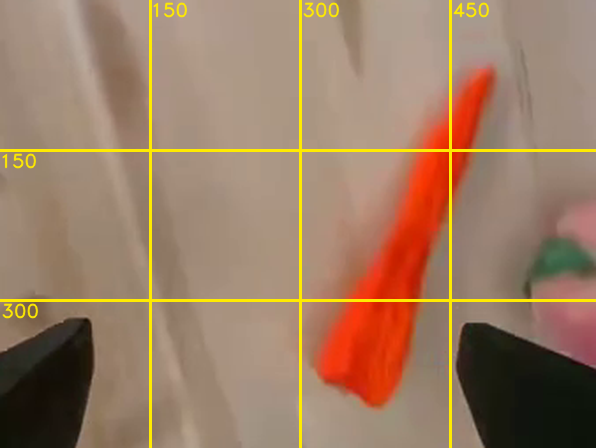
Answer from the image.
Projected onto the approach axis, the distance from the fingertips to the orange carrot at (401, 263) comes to 13.5 cm.
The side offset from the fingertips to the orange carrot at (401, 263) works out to 6.1 cm to the right.
